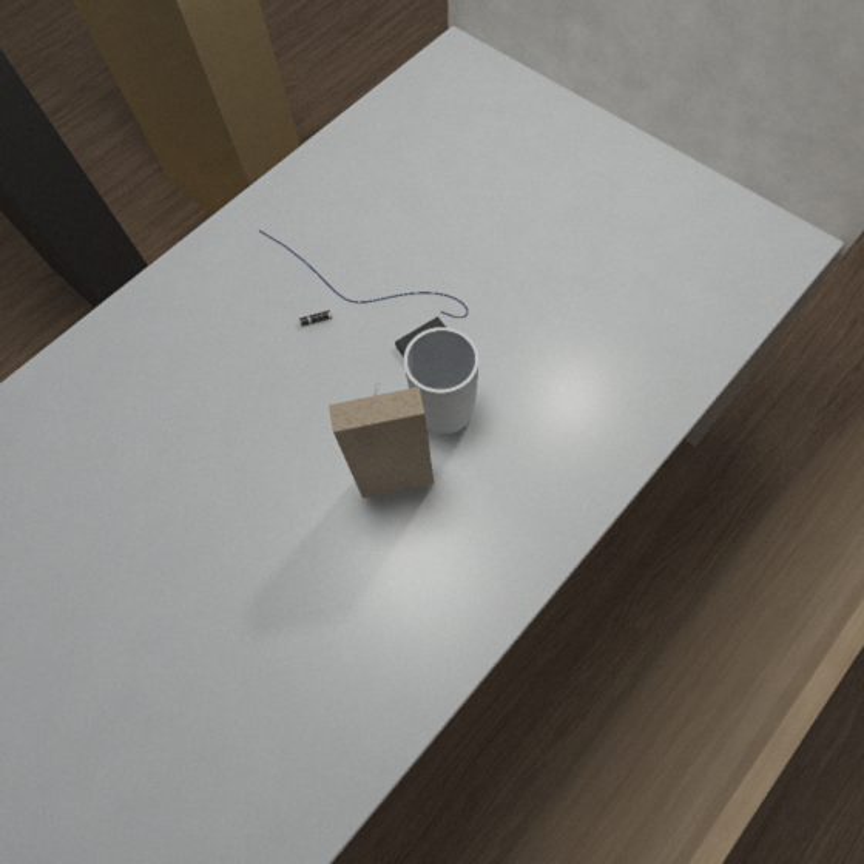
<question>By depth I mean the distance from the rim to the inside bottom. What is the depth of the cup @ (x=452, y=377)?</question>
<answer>0.14 meters</answer>
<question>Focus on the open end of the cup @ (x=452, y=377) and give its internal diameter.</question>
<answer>0.09 meters</answer>
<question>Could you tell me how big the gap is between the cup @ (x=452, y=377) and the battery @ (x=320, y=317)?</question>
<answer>0.19 meters</answer>
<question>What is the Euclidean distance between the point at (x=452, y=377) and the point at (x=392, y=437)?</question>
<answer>0.24 meters</answer>
